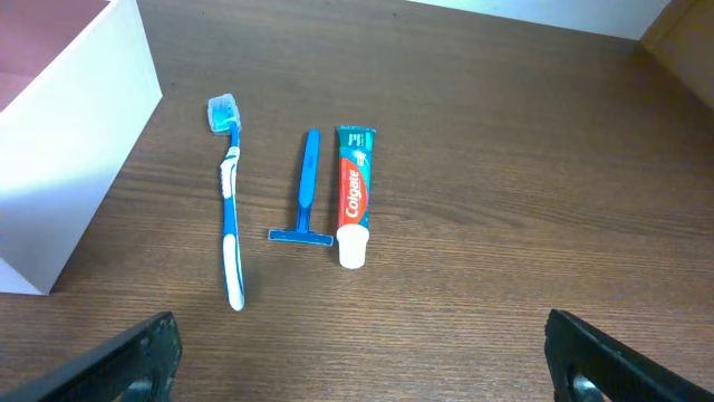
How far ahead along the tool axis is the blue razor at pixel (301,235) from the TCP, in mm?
146 mm
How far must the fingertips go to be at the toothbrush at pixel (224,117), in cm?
25.7 cm
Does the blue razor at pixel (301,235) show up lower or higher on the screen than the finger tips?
higher
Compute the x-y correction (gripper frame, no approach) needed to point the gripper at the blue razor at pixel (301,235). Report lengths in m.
0.037 m left / 0.055 m down
